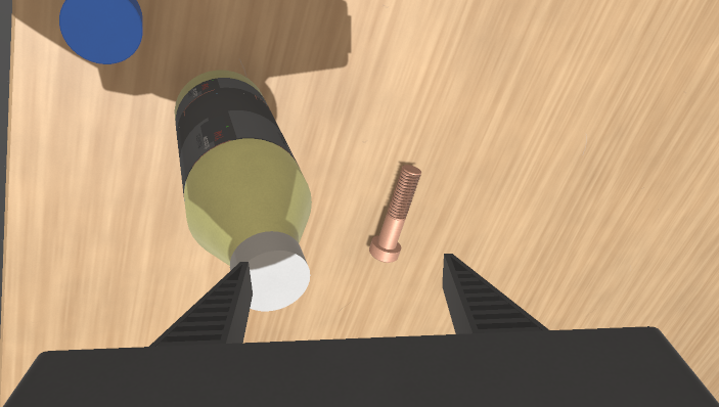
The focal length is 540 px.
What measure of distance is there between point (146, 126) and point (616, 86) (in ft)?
1.206

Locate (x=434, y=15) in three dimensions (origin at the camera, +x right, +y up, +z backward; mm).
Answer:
(50, 127, -361)

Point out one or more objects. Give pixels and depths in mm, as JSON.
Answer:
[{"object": "bottle", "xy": [242, 185], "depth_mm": 227}, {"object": "cylinder", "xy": [101, 21], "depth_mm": 274}, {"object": "bolt", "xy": [396, 216], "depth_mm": 417}]

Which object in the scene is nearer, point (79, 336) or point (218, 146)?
point (218, 146)

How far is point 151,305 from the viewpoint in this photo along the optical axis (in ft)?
1.338

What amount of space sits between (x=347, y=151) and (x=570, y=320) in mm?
359

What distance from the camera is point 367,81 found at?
1.214ft

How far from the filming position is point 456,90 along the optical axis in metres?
0.398

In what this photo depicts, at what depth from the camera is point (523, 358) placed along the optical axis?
10.2 cm

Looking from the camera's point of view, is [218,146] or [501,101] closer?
[218,146]

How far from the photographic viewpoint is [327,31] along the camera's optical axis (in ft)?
1.123

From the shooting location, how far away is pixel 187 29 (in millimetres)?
313

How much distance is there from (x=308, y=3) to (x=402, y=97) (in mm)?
97

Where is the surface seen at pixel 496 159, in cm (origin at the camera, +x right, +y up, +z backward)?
(11.3, 3.7, -44.5)

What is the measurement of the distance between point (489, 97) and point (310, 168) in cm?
14.7

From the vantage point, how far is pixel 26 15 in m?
0.283

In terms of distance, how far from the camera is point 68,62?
30.2cm
